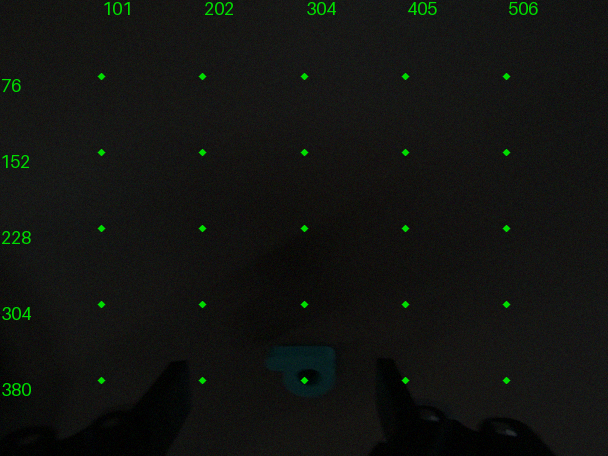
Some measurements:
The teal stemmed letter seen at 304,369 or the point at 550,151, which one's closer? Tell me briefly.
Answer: Looks like the point at 550,151.
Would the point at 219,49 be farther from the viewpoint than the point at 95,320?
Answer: nope
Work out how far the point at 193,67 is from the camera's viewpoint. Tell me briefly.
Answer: That's 13.1 cm.
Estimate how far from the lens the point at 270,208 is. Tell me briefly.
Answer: Its depth is about 14.9 cm.
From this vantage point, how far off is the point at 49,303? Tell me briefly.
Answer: 16.5 cm from the camera.
